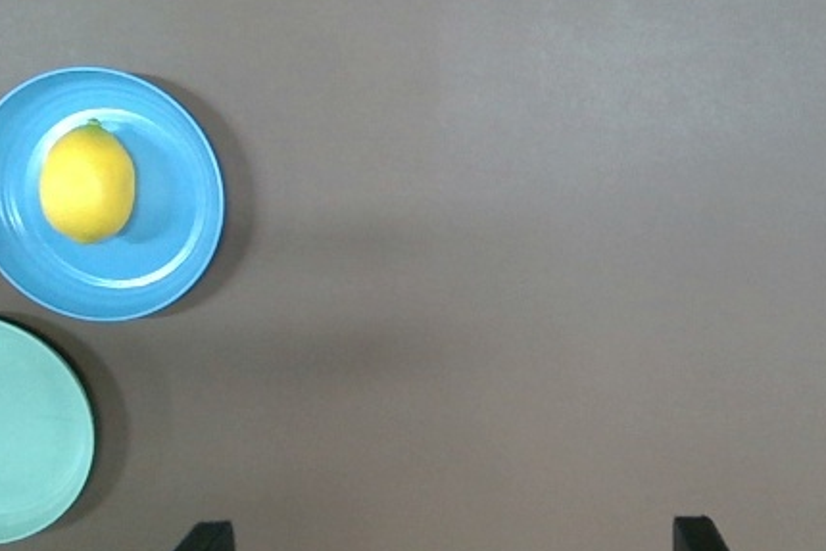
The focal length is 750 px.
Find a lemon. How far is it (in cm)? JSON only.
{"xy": [89, 167], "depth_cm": 52.7}
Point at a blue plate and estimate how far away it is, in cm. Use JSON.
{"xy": [127, 275], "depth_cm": 59.4}
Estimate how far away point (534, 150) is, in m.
0.595
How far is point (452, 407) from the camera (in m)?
0.626
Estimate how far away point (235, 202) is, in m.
0.598
